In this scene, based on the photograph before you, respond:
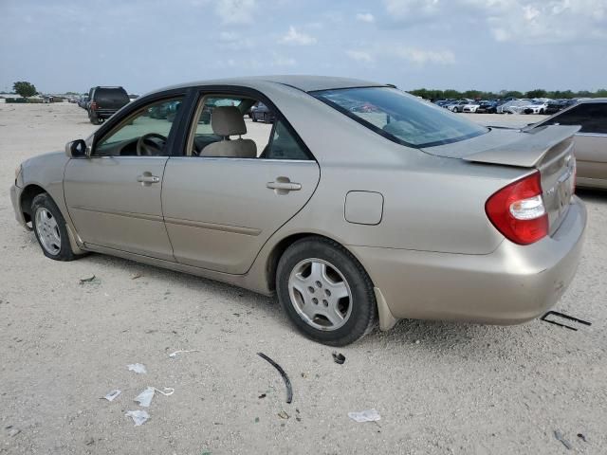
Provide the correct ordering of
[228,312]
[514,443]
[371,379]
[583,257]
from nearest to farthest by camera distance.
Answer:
[514,443] → [371,379] → [228,312] → [583,257]

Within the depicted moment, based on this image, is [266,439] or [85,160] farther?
[85,160]

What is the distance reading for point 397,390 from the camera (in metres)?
2.87

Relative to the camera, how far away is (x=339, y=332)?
3229 millimetres

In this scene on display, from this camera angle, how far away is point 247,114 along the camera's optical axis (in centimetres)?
413

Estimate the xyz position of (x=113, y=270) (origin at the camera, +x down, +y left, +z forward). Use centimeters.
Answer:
(39, 172, 482)

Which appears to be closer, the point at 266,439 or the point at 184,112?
the point at 266,439

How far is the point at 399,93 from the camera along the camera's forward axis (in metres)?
4.09

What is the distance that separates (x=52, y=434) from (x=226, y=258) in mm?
1511

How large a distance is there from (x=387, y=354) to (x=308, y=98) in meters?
1.66

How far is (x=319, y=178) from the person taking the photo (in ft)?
10.1

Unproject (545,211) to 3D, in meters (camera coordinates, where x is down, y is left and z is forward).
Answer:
(-0.08, -1.25, 2.73)

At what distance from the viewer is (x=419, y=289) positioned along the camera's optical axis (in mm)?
2840

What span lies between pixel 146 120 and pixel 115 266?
1449 millimetres

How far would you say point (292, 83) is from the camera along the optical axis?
358 centimetres

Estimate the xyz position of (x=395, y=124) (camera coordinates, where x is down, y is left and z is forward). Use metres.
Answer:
(-0.63, -0.57, 3.28)

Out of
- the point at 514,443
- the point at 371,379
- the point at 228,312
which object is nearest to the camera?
the point at 514,443

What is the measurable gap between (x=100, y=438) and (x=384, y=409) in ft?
4.54

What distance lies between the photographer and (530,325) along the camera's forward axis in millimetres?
3549

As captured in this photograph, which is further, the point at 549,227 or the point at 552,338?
the point at 552,338

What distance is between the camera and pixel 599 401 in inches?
106

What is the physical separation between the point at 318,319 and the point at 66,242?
278 cm

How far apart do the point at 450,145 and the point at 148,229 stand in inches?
90.6
